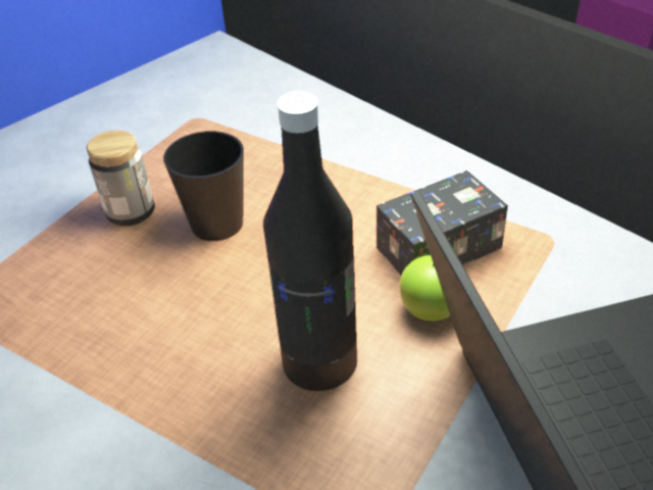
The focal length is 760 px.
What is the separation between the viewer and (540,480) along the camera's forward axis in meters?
0.568

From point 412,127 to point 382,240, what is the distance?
26.7 centimetres

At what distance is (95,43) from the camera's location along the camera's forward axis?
1148 mm

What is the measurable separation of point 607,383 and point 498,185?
0.327 meters

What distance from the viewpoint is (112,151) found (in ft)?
2.838

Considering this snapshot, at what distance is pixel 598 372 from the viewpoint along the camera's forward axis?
2.355ft

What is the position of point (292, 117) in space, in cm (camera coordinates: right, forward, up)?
(-2.5, 55.2, 9.2)

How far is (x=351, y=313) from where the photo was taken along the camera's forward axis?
690mm

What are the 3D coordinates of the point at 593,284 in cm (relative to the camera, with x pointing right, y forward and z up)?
(29.3, 82.1, -4.3)

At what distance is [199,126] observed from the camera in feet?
3.568

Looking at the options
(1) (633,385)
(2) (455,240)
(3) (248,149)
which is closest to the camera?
(1) (633,385)

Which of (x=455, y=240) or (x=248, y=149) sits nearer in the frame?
(x=455, y=240)

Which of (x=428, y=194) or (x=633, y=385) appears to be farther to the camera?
(x=428, y=194)

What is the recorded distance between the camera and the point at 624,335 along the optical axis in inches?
29.55

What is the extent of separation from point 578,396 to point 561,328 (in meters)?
0.085

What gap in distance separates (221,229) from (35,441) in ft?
1.006

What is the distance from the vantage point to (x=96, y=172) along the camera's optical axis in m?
0.875
